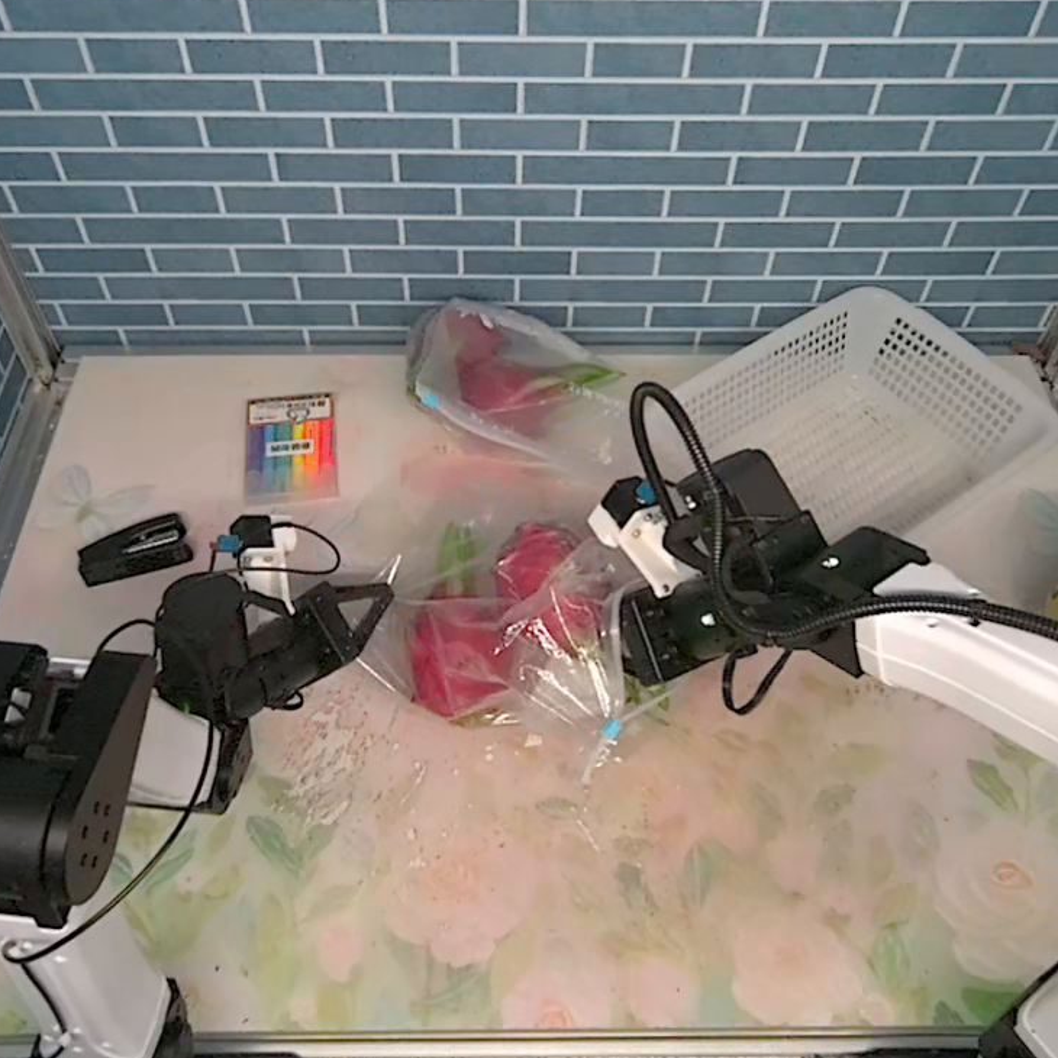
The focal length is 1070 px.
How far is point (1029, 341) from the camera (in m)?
1.28
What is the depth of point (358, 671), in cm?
89.7
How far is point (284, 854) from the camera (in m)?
0.87
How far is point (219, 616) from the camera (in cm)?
75.7
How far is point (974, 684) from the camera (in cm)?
55.7
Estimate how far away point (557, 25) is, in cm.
96.3
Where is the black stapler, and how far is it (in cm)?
(155, 544), 104.1 cm
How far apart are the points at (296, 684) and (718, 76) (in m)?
0.67
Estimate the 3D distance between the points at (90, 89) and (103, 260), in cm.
21.2
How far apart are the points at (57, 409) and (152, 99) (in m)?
0.38
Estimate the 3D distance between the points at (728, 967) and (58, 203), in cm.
95.9
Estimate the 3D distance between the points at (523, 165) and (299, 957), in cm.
74.8
